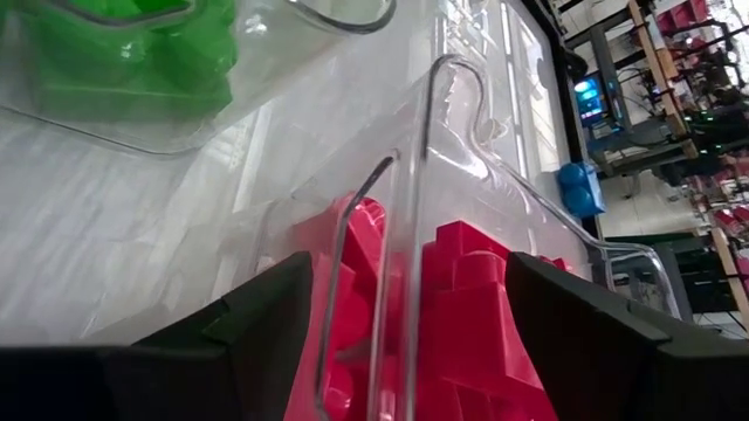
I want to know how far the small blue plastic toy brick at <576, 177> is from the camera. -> 475mm.
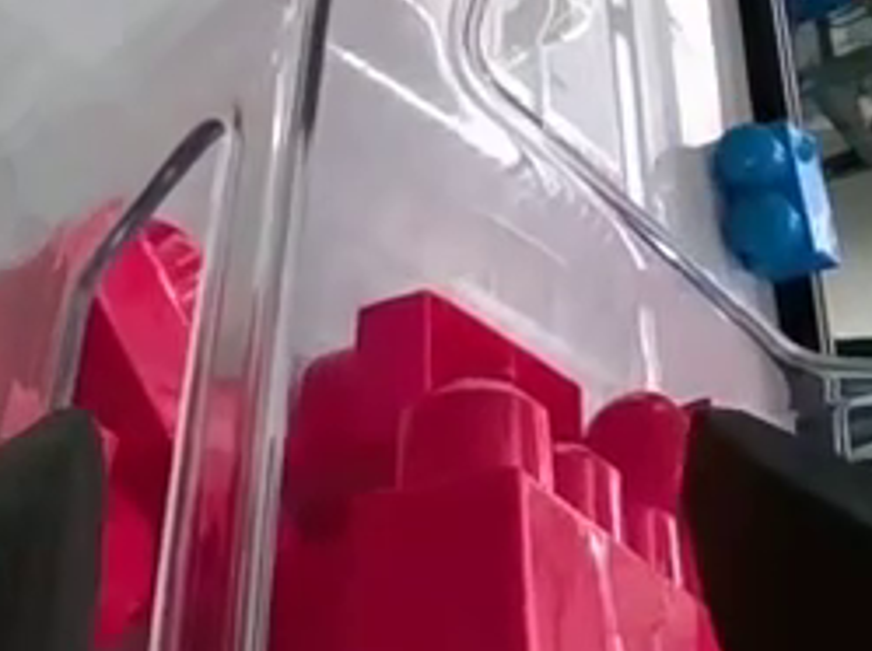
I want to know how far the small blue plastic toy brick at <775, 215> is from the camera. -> 492mm.
